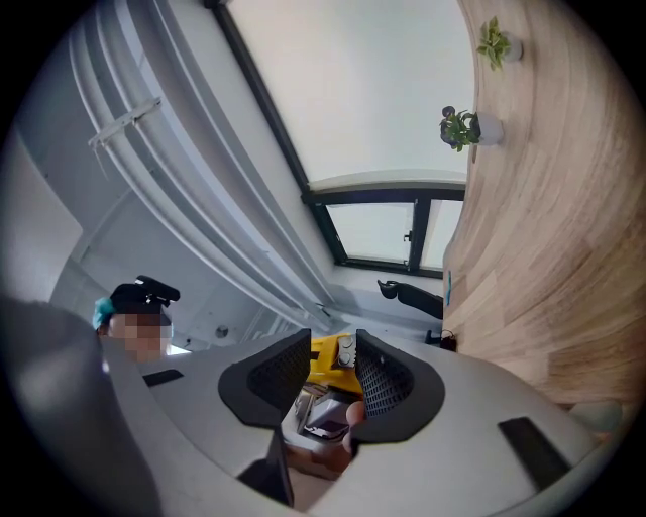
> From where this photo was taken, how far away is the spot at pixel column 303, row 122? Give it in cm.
77.4cm
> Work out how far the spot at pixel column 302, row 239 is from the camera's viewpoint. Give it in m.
1.250m
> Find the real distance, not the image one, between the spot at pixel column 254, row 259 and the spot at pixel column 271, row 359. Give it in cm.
115.3cm
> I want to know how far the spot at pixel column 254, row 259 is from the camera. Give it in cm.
107.5cm
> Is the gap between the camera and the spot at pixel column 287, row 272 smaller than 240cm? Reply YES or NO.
YES
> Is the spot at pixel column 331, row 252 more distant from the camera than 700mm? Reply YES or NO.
YES
